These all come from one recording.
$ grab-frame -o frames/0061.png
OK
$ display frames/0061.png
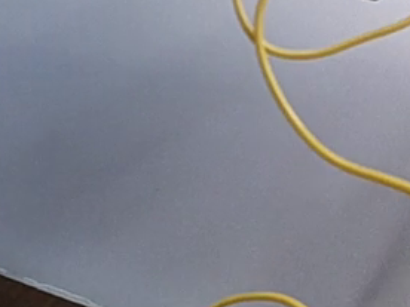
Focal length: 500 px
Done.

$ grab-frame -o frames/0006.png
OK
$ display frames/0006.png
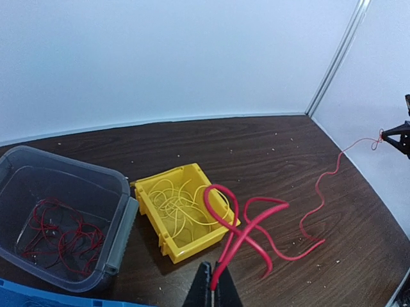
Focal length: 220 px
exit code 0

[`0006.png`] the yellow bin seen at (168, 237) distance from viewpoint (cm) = 29.0
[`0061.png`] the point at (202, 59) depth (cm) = 61.3
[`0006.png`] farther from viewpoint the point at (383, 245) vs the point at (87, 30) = point at (383, 245)
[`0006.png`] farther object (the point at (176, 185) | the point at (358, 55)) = point at (358, 55)
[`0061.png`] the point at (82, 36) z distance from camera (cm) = 63.7
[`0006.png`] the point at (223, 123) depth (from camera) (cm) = 65.0
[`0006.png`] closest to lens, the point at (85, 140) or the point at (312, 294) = point at (312, 294)
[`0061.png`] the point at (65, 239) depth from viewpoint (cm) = 67.1
